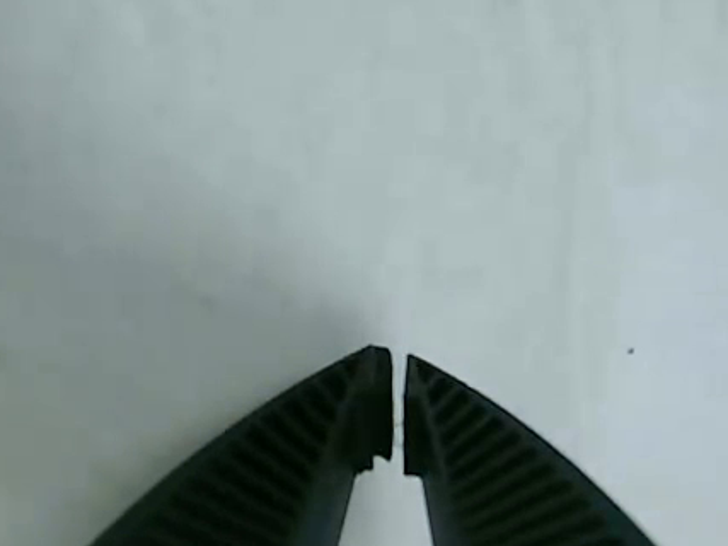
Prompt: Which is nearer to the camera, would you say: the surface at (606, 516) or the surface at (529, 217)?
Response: surface at (606, 516)

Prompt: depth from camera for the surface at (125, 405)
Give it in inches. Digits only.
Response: 5.2

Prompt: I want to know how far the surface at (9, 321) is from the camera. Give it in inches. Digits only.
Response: 5.1

